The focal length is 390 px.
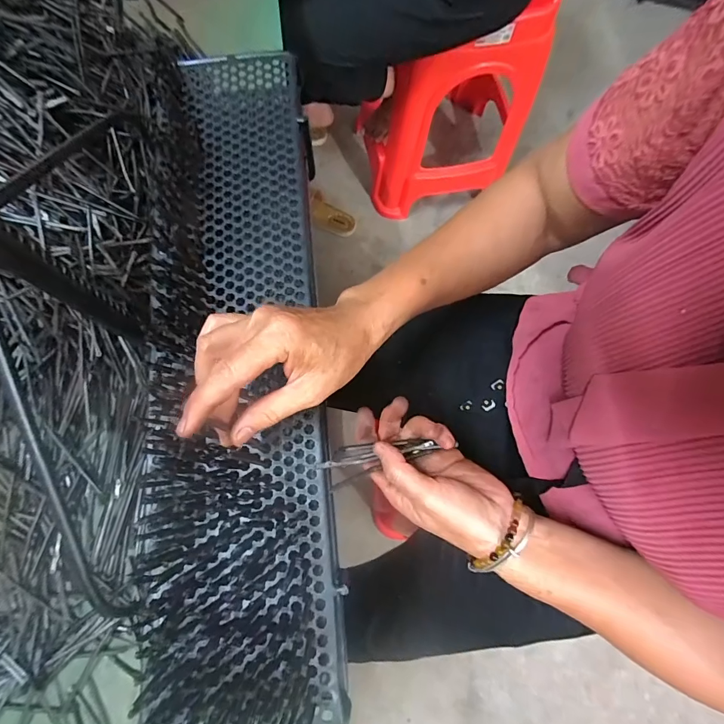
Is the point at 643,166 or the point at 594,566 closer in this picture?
the point at 643,166

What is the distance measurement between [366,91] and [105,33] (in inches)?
20.13

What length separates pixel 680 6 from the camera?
157.4 cm

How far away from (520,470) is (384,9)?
0.755 metres

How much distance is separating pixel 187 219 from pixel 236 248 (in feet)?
0.175

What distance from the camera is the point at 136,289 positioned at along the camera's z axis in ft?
1.293

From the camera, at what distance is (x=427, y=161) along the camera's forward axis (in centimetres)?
131.7

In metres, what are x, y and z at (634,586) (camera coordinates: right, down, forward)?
(0.191, 0.159, 0.266)

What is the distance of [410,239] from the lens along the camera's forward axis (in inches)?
47.17

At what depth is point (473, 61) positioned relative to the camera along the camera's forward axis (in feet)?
2.726

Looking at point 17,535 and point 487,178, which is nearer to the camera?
point 17,535

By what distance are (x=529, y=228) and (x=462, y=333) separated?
167 mm

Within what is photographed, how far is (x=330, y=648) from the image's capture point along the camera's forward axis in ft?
0.874

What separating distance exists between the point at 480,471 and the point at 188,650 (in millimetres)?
244

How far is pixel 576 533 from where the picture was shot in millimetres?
285

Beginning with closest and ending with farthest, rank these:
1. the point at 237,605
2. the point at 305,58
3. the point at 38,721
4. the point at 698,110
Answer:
the point at 698,110, the point at 237,605, the point at 38,721, the point at 305,58

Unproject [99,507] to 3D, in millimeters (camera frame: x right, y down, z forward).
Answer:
(-257, 144, 367)

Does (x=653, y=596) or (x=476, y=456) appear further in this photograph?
(x=476, y=456)

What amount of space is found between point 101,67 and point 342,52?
422mm

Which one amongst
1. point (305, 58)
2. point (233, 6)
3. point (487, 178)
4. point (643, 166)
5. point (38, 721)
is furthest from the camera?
point (487, 178)

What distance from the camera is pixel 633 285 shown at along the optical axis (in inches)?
9.66

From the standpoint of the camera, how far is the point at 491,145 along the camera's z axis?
4.193ft

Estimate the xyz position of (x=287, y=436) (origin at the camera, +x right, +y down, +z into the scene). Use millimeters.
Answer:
(-60, 62, 308)
